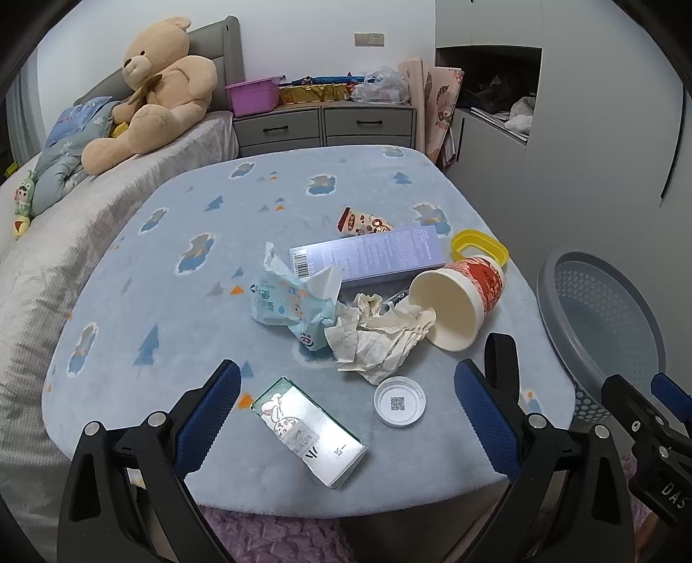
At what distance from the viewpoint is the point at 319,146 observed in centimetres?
121.3

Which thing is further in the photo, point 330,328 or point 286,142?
point 286,142

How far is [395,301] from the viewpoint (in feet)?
0.823

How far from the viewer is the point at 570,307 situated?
1.137 ft

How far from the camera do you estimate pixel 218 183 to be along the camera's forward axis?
486mm

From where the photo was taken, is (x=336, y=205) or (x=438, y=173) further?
(x=438, y=173)

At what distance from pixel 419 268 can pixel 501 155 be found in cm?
87.9

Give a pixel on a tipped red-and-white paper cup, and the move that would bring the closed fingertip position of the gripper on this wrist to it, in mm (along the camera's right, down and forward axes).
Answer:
[459,303], offset (87, -28, 64)

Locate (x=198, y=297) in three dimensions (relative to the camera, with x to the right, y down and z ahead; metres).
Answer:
(-0.174, 0.002, 0.276)

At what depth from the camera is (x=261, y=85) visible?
0.924 meters

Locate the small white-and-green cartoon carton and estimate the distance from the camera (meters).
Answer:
[309,435], 0.155 meters

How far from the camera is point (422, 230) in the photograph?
0.254 metres

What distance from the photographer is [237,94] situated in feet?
3.067

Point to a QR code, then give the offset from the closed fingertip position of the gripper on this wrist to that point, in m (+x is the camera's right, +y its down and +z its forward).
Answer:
(399, 402), offset (0.041, 0.049, 0.066)

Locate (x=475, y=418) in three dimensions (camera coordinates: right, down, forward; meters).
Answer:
(0.050, 0.048, 0.088)

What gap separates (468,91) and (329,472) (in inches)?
58.52

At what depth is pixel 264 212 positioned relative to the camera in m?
0.388

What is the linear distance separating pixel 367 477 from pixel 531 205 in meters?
0.864

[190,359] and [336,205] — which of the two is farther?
[336,205]

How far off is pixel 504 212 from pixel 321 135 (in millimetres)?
937
